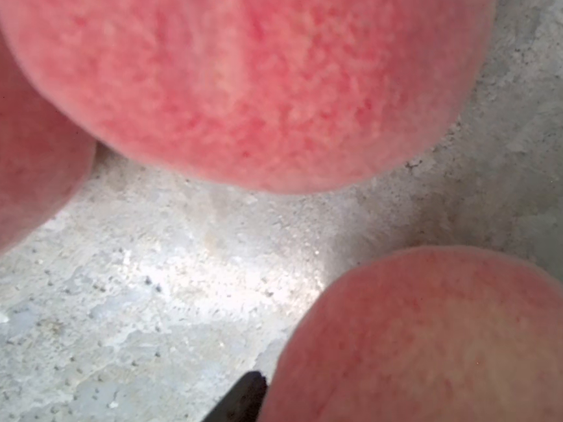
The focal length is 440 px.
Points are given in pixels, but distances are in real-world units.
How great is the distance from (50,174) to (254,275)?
53 millimetres

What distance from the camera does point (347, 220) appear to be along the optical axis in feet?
0.41

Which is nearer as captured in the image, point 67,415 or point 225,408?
point 225,408

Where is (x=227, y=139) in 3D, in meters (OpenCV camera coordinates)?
(-0.006, -0.009, 0.062)

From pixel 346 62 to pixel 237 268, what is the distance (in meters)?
0.09

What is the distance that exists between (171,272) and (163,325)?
0.050 ft

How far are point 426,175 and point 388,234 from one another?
19mm

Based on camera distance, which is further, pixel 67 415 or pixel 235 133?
pixel 67 415

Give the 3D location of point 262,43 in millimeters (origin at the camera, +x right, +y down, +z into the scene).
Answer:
(-2, -19, 54)

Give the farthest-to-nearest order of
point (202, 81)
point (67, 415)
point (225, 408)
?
1. point (67, 415)
2. point (225, 408)
3. point (202, 81)

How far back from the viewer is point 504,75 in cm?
10.4

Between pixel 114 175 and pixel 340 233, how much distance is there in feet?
0.21

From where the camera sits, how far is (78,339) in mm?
157

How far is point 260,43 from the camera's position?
5.4 cm

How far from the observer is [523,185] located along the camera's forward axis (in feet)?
0.36

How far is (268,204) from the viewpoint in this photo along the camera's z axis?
131 mm

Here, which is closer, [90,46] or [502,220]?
[90,46]

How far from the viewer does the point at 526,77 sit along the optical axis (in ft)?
0.34

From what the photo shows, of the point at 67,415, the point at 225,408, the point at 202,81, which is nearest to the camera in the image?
the point at 202,81

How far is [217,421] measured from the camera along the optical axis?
92 mm

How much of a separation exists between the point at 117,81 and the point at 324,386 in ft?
0.17

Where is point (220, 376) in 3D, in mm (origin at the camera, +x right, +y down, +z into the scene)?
(-15, 44, 148)

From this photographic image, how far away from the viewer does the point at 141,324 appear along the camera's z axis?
150 mm
